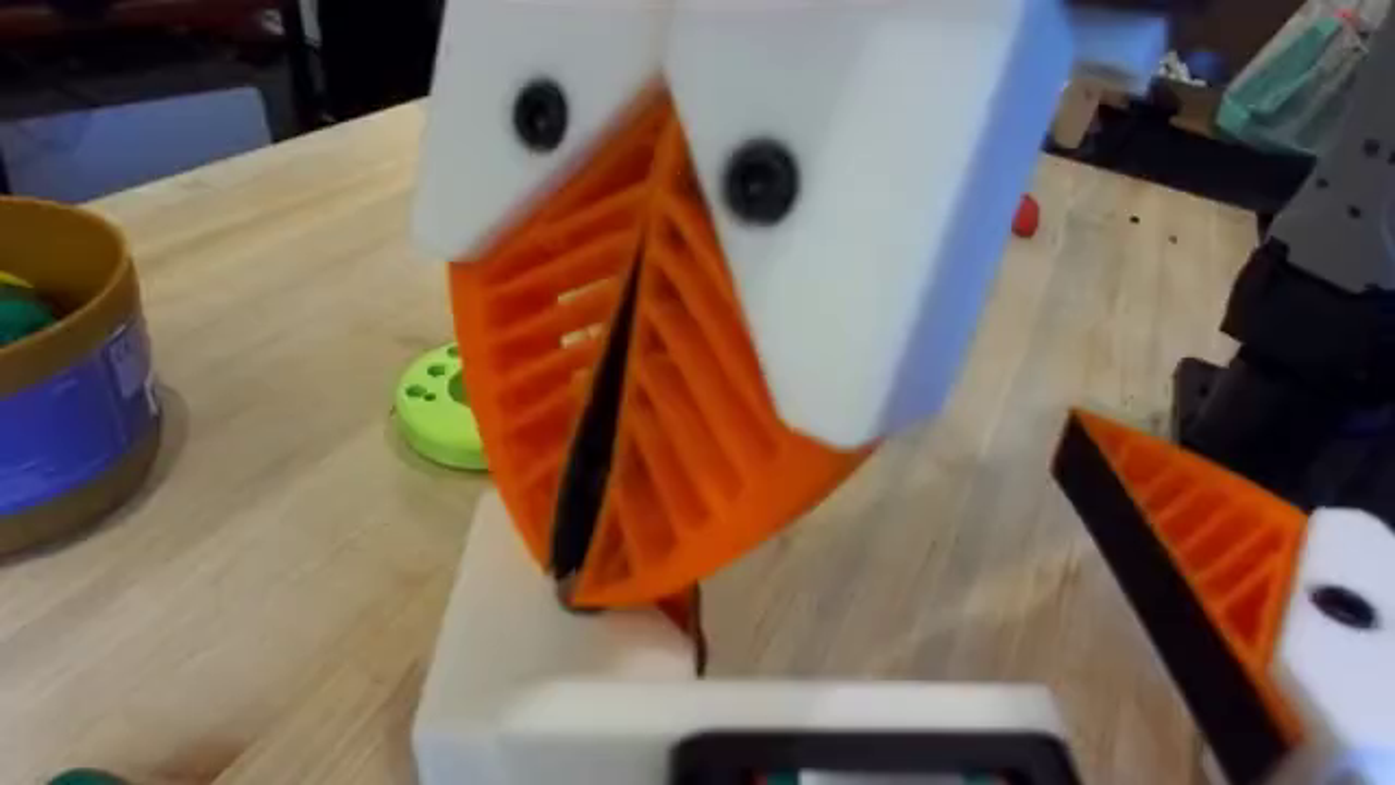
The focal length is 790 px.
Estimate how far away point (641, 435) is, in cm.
13.9
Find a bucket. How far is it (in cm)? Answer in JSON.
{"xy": [66, 371], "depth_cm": 29.0}
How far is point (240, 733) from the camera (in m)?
0.277
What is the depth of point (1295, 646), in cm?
13.6
